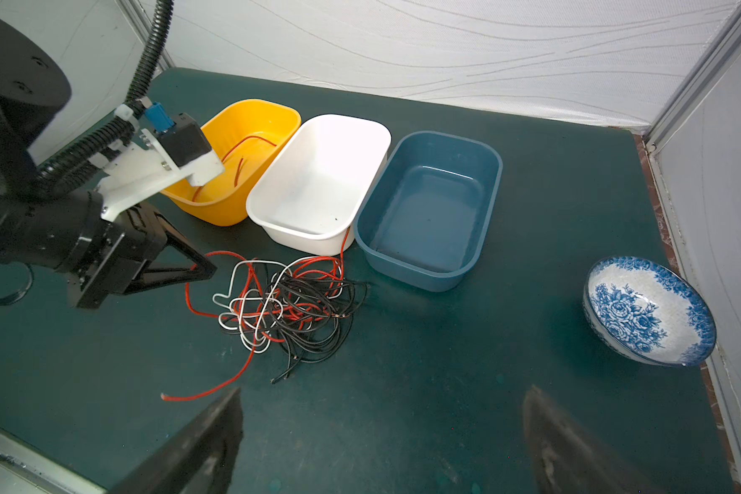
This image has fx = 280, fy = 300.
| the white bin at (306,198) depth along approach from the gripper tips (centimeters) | 40.4 |
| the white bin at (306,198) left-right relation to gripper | left |
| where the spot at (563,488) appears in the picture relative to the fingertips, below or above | below |
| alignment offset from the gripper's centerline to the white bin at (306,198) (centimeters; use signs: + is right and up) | -12.7, -6.6 |
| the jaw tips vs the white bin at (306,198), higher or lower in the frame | lower |
